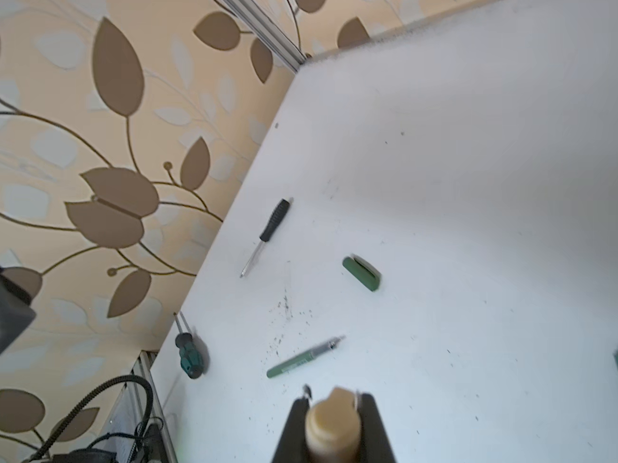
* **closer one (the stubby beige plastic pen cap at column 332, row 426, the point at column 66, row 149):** stubby beige plastic pen cap at column 332, row 426
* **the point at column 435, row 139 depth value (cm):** 36.4
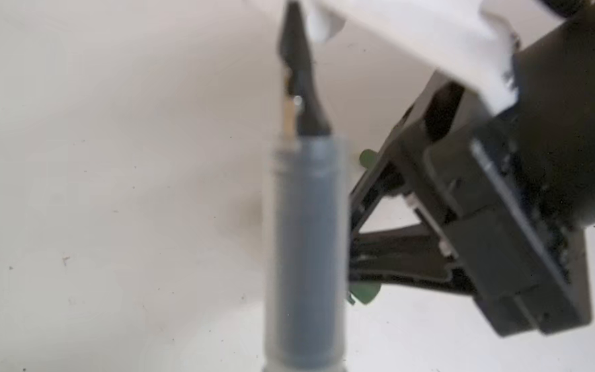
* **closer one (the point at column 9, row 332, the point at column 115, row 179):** point at column 9, row 332
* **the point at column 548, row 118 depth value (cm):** 13.1
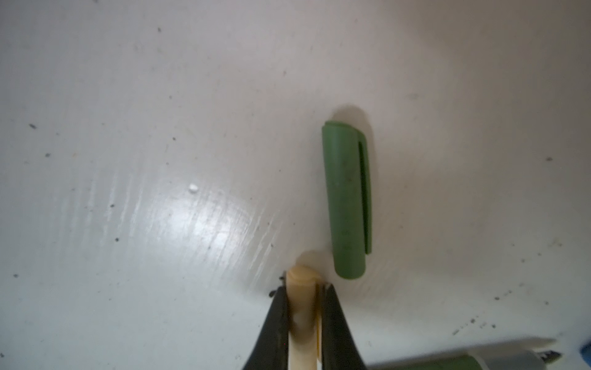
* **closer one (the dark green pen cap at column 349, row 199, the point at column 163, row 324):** dark green pen cap at column 349, row 199
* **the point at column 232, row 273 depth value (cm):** 9.4
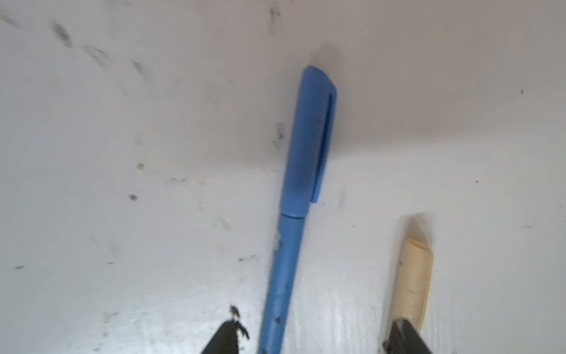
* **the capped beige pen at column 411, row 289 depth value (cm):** 15.4
